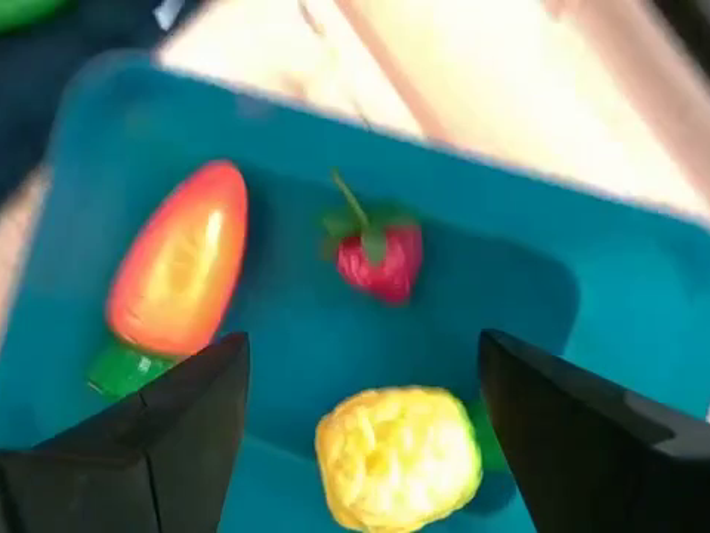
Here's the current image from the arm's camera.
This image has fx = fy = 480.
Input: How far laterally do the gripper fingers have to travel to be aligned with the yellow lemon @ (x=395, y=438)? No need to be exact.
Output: Right by 0.01 m
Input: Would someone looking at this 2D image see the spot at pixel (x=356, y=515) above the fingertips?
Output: No
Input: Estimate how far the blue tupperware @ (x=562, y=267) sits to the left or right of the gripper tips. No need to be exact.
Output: Right by 0.08 m
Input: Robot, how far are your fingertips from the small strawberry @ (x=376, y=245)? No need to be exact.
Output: 0.06 m
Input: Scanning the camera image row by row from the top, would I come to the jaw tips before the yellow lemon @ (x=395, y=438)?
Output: Yes
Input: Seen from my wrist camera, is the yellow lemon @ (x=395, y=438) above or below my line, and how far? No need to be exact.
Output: Down by 0.04 m
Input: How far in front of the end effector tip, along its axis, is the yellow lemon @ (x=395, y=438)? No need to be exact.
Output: 0.02 m
